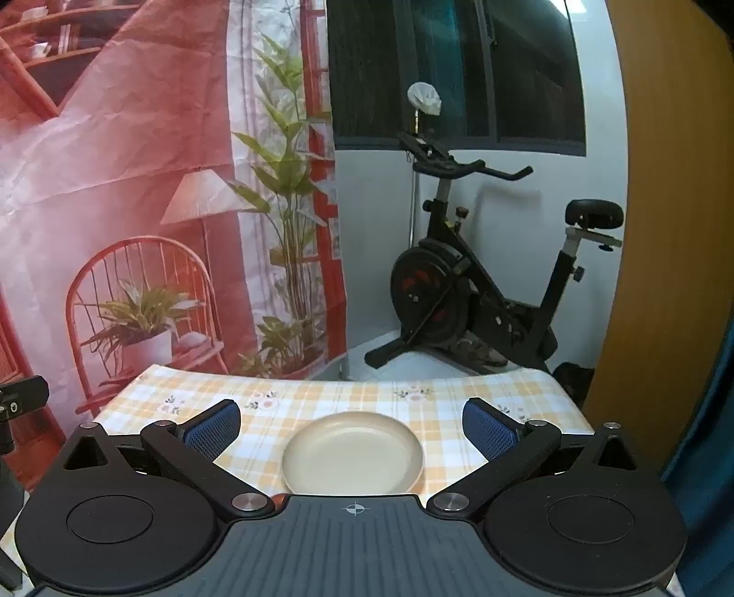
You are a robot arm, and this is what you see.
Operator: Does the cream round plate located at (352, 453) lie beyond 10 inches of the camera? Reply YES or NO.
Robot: YES
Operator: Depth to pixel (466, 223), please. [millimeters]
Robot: About 1564 millimeters
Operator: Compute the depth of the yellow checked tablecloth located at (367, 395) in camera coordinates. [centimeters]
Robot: About 61.9 centimeters
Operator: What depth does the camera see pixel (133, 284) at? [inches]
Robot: About 27.3 inches
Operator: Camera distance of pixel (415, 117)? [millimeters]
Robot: About 1601 millimeters
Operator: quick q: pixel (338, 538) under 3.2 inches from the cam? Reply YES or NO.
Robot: YES
